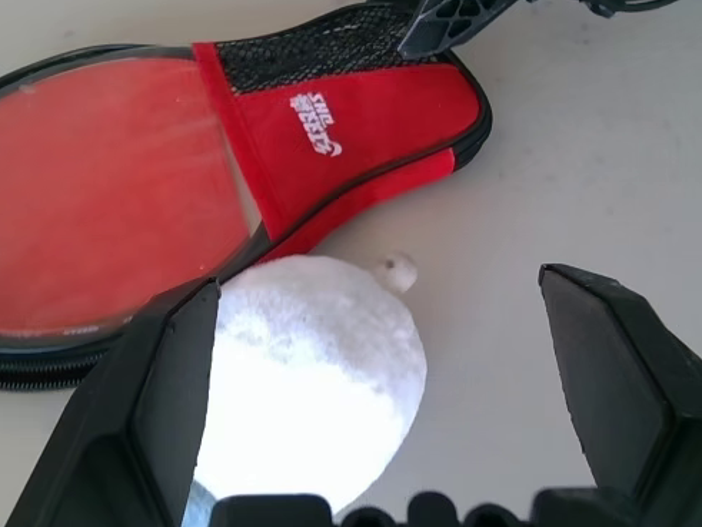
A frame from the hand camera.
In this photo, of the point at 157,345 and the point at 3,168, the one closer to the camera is the point at 157,345.
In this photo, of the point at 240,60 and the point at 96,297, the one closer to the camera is the point at 96,297.
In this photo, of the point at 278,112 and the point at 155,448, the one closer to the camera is the point at 155,448.
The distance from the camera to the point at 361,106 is 11.2 inches.
